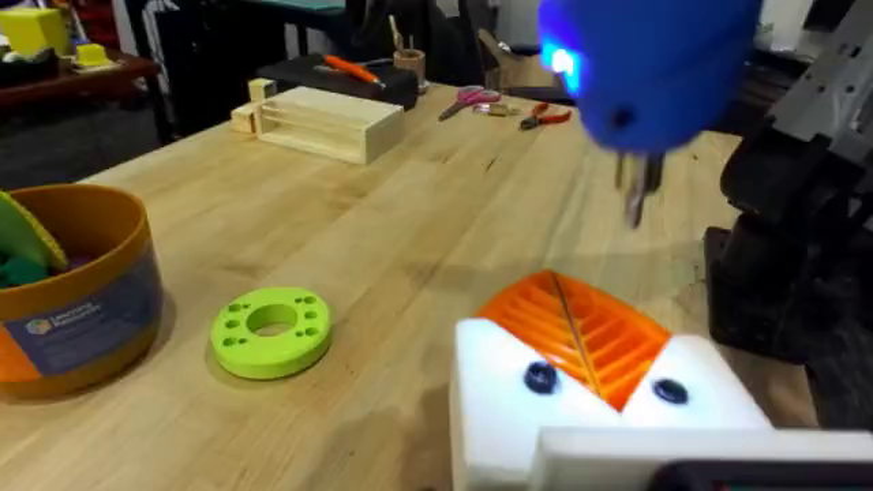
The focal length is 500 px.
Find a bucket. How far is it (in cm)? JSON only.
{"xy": [82, 307], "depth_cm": 30.3}
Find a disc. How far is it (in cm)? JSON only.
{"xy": [270, 332], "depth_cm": 39.1}
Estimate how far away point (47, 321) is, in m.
0.293
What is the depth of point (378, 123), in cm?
67.6
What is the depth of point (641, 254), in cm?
52.3
